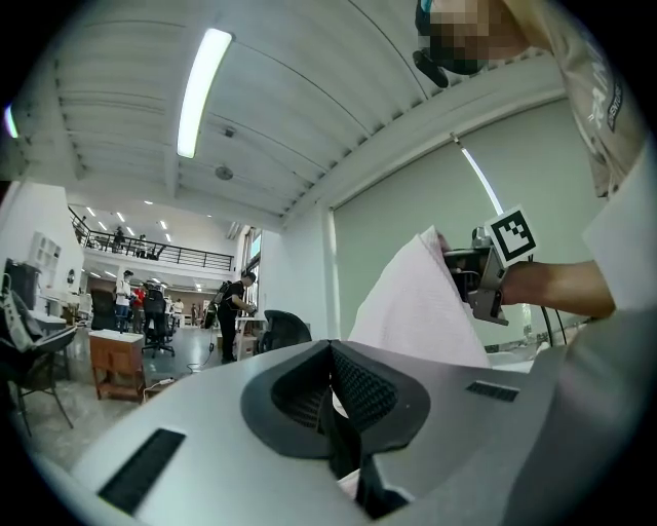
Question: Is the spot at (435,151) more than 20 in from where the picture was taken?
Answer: Yes.

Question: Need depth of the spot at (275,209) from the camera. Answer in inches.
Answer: 104.6 in.

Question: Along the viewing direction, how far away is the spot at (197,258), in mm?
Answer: 4420 mm.

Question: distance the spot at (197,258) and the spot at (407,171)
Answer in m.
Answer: 6.188 m.

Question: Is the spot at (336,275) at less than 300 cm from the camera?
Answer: Yes.

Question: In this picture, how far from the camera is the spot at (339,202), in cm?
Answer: 210.6 cm.

